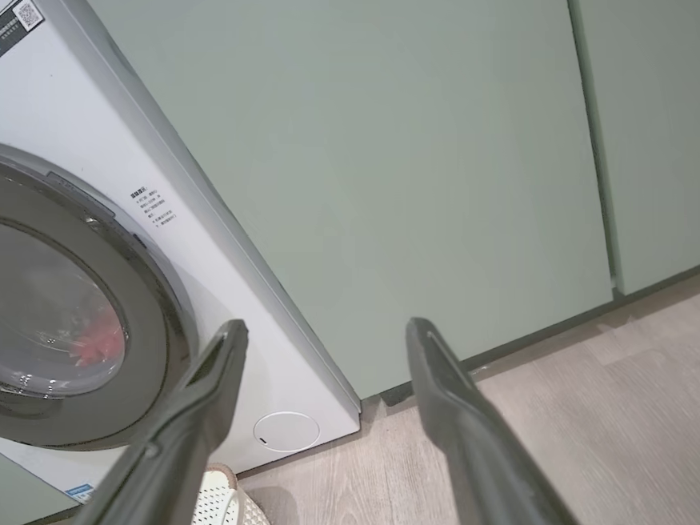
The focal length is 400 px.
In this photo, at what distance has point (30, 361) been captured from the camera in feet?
2.019

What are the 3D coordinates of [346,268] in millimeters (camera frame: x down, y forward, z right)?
(10, 543, -5)

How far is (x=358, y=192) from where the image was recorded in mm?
496

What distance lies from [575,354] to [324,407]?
0.436 m

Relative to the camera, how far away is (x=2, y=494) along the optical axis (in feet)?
2.391

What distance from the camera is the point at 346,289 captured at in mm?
558

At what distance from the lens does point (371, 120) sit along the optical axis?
46.0cm

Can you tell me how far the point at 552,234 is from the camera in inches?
21.74

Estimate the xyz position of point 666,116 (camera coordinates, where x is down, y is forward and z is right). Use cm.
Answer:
(-17.4, 49.2, 37.6)

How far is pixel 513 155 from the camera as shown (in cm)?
49.7

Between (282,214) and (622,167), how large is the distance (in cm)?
43.3

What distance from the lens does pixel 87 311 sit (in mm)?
581

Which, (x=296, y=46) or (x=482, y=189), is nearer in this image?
(x=296, y=46)

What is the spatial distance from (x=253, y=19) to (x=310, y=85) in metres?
0.082

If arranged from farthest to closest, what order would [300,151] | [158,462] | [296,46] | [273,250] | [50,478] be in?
[50,478] > [273,250] > [300,151] > [296,46] > [158,462]

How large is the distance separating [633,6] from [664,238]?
308mm

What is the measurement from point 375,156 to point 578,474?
49.5 centimetres

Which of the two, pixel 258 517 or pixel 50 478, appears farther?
pixel 50 478

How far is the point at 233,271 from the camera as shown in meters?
0.511

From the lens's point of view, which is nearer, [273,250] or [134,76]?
[134,76]

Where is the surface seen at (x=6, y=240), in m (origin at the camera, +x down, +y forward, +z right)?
(-0.032, 0.489, -0.460)

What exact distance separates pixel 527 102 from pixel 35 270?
0.683 m

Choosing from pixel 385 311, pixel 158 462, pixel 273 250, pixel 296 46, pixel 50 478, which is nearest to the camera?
pixel 158 462
